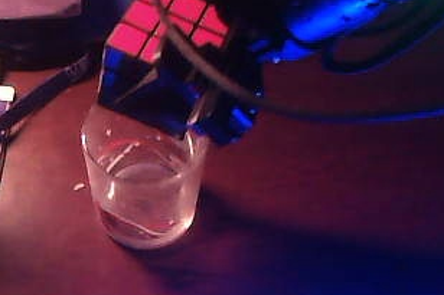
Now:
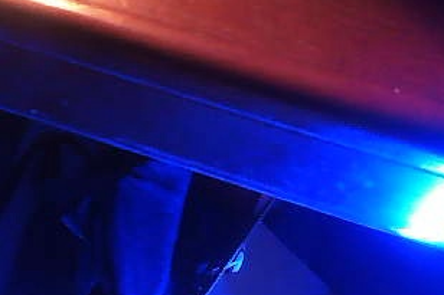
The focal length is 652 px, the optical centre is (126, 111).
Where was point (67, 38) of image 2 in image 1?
out of view
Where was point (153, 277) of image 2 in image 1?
out of view
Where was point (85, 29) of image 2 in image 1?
out of view
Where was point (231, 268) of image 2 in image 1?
out of view
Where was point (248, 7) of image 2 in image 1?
out of view
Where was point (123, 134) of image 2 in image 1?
out of view
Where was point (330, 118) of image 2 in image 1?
out of view
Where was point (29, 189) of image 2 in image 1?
out of view
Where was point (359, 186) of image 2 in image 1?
out of view
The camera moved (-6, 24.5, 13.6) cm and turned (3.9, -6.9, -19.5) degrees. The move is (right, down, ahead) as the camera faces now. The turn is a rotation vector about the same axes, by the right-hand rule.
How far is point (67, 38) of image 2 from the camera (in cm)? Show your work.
Same point in image 1: out of view, so can't triangulate
Estimated depth ≈ 24.2 cm
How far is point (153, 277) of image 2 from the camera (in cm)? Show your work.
Same point in image 1: out of view, so can't triangulate
Estimated depth ≈ 67.5 cm
